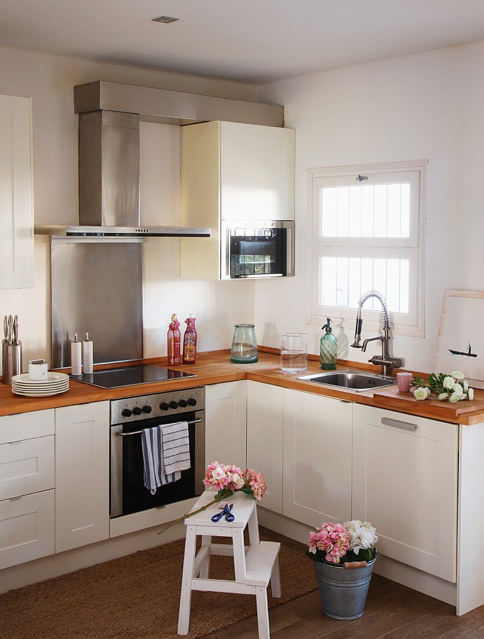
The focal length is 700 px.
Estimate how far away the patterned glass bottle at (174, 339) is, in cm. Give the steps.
Edges: (174, 313), (173, 365)
Real size across the line of sight ≈ 32.1 cm
Size in pixels = √((174 − 173)² + (365 − 313)²) = 52 px
Distance = focal length × real size / size in pixels = 700 × 32.1 / 52 = 432.1 cm
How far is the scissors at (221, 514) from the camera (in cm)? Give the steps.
Edges: (211, 517), (234, 517)
Real size across the line of sight ≈ 9.8 cm
Size in pixels = 234 − 211 = 23 px
Distance = focal length × real size / size in pixels = 700 × 9.8 / 23 = 298.3 cm
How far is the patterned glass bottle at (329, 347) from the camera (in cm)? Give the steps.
Edges: (328, 317), (328, 370)
Real size across the line of sight ≈ 31.4 cm
Size in pixels = 370 − 317 = 53 px
Distance = focal length × real size / size in pixels = 700 × 31.4 / 53 = 414.7 cm
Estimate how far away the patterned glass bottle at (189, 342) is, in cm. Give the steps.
Edges: (190, 315), (189, 364)
Real size across the line of sight ≈ 30.4 cm
Size in pixels = √((190 − 189)² + (364 − 315)²) = 49 px
Distance = focal length × real size / size in pixels = 700 × 30.4 / 49 = 434.3 cm
